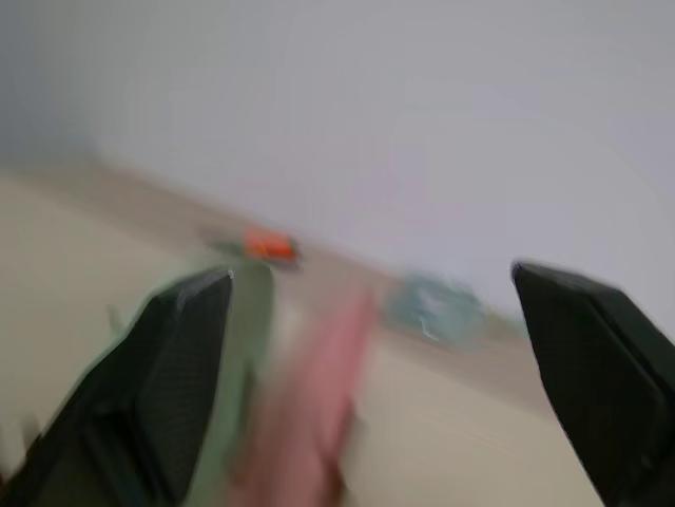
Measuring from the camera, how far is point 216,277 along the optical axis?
9.1cm

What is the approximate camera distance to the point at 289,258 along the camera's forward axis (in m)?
0.688

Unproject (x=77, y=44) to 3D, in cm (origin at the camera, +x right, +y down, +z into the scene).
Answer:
(-50.3, -41.1, 81.0)

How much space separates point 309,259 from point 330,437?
392 millimetres

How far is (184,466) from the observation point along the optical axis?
0.070 m

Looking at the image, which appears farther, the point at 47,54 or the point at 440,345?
the point at 47,54

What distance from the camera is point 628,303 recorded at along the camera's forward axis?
0.229 ft

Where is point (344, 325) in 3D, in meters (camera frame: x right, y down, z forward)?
(0.015, 0.093, 0.536)

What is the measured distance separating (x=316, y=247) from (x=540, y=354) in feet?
2.096

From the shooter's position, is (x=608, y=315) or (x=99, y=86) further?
(x=99, y=86)

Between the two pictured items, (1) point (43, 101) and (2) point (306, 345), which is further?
(1) point (43, 101)

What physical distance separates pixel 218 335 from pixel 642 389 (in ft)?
0.252

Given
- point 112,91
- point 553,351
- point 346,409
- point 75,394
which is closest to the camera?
point 75,394

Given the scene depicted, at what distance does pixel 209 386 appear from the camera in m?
0.084

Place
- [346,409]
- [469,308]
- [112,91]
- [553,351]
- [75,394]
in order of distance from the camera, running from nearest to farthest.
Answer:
[75,394], [553,351], [346,409], [469,308], [112,91]

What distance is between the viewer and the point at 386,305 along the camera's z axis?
0.610 meters

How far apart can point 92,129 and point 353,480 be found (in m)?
0.853

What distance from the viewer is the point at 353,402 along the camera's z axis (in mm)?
407

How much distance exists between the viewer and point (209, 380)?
8.4cm

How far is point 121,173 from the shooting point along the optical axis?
855mm

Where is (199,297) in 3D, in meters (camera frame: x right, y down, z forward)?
(-0.025, 0.008, 0.079)

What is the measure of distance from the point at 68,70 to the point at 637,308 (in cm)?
103.6

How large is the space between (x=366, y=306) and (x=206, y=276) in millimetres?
517
